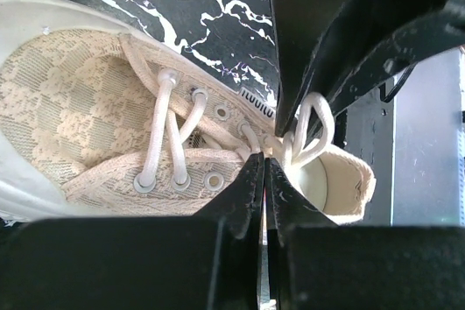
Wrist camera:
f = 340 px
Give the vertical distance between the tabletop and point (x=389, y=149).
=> Its height is 0.0 cm.
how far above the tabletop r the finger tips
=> The tips are 8.7 cm up.
